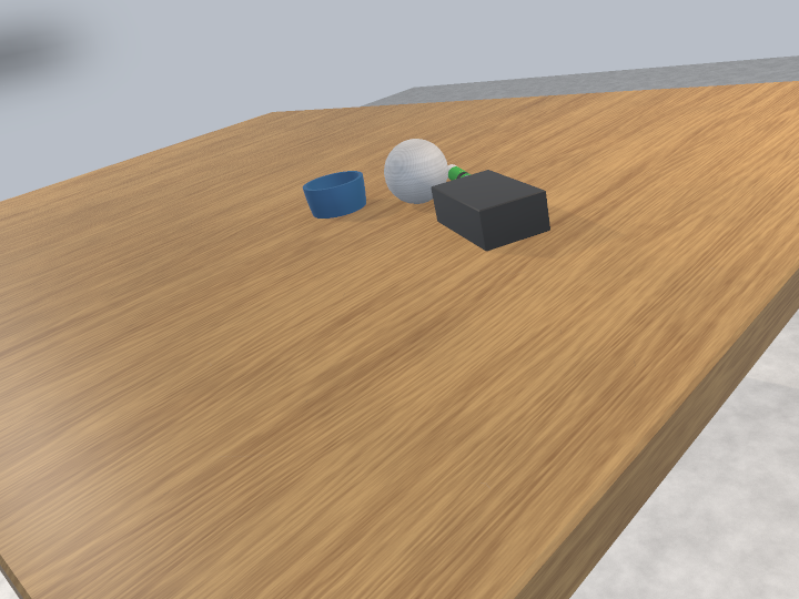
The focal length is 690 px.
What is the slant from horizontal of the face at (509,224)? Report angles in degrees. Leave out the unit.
90

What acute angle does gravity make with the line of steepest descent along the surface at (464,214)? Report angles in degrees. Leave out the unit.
0

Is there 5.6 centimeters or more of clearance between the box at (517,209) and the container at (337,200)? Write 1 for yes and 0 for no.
1

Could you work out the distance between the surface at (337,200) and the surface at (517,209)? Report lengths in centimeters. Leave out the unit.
20.4

